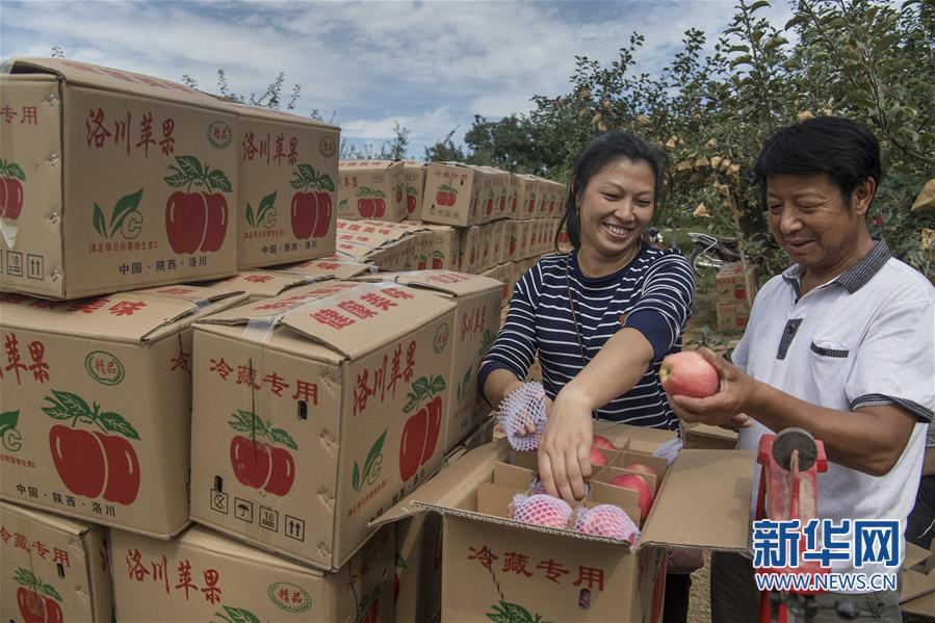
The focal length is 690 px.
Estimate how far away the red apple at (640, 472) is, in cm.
142.3
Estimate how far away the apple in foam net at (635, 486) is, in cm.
133.5
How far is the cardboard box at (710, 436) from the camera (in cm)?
277.3
